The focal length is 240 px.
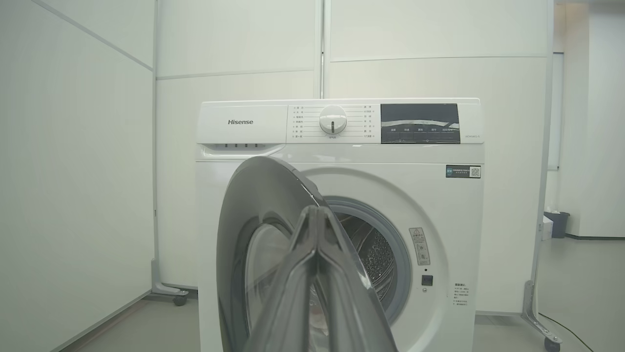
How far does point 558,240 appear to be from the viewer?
2.211 metres

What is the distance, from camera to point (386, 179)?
0.436m

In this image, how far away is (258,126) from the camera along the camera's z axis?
1.547 feet

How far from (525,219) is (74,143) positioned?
167.8 cm

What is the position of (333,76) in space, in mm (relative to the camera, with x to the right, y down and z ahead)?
(93, -407, 1009)

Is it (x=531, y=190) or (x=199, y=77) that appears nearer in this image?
(x=531, y=190)

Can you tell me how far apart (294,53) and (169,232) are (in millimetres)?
1043

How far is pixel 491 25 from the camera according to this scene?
90.2 cm

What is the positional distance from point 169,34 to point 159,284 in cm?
122.7

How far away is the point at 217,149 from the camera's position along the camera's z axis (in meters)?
0.472

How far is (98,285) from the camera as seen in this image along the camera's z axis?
0.855m

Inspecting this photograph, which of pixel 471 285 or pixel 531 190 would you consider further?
pixel 531 190

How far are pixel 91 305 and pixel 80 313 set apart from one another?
0.135ft

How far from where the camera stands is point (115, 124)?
3.044 ft

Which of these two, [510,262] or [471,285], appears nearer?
[471,285]

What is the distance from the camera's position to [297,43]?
1.051m

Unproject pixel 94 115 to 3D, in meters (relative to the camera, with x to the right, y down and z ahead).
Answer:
(-0.791, -0.209, 0.843)

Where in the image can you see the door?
(254, 220)
